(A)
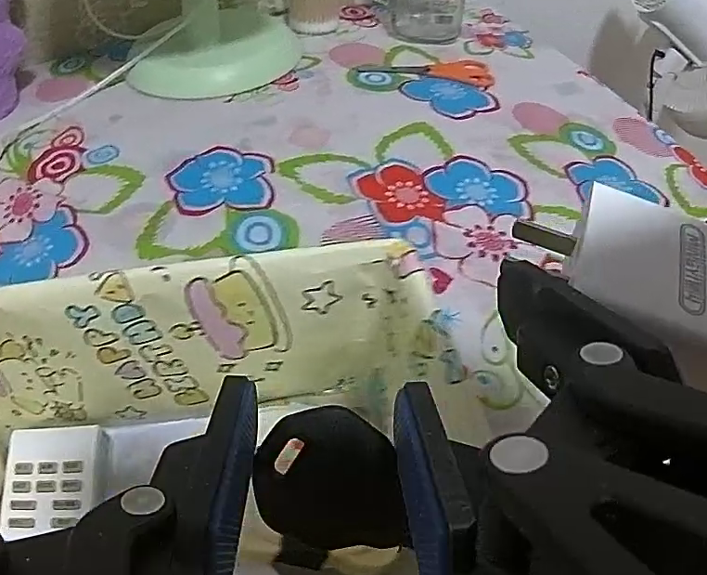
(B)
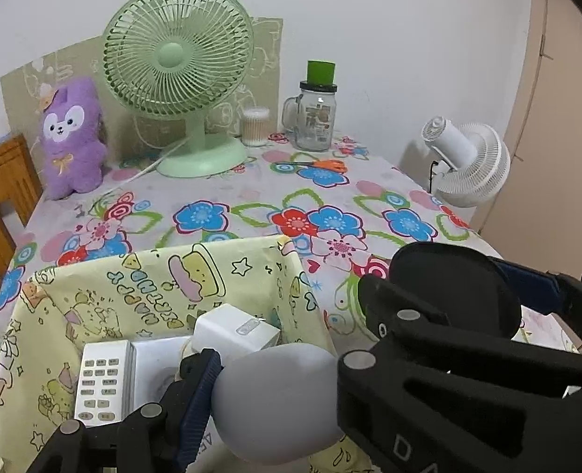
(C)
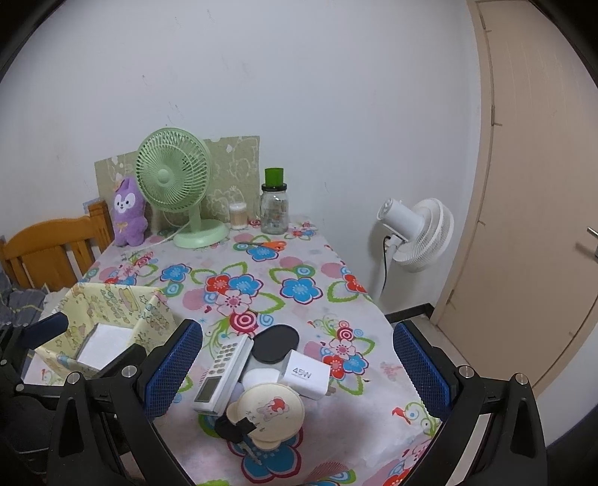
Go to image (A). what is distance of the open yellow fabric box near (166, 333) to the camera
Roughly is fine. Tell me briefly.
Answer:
20 centimeters.
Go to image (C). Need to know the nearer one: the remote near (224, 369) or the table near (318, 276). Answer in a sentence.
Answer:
That's the remote.
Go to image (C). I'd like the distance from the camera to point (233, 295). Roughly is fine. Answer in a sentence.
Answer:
It's roughly 42 centimeters from the lens.
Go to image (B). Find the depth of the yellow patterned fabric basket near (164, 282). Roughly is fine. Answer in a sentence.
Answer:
The camera is 17 centimeters from the yellow patterned fabric basket near (164, 282).
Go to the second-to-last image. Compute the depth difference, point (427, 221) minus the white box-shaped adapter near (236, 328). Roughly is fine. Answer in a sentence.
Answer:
Point (427, 221) is 23 centimeters farther back.
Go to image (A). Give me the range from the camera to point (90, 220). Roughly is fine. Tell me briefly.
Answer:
34 centimeters or so.
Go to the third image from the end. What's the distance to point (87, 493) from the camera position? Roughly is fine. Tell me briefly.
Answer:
20 centimeters from the camera.
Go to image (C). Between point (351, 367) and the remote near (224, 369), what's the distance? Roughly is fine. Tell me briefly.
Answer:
About 17 centimeters apart.
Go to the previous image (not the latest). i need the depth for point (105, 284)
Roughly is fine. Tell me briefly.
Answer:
16 centimeters or so.
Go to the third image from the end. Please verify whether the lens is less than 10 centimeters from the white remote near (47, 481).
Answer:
No
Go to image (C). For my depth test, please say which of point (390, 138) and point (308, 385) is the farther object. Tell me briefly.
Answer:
Farther: point (390, 138)
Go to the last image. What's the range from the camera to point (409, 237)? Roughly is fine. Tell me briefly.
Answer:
Estimated at 73 centimeters.
